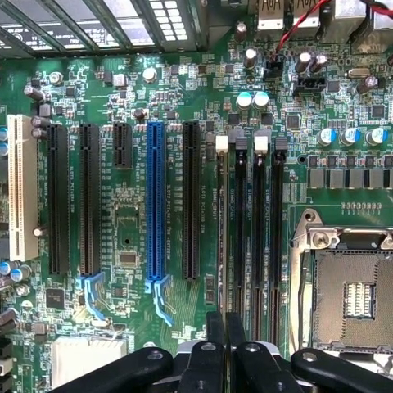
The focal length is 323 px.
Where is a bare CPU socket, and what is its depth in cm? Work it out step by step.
Position in the image: (359, 287)
Endpoints: (358, 350), (361, 252)
Apparent size = √((361 − 358)² + (350 − 252)²) = 98 px
Actual size ≈ 5.6 cm
Distance = focal length × actual size ÷ apparent size = 323 × 5.6 ÷ 98 = 18.5 cm
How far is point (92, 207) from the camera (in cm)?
19.1
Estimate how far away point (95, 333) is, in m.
0.201
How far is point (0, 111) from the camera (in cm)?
20.1
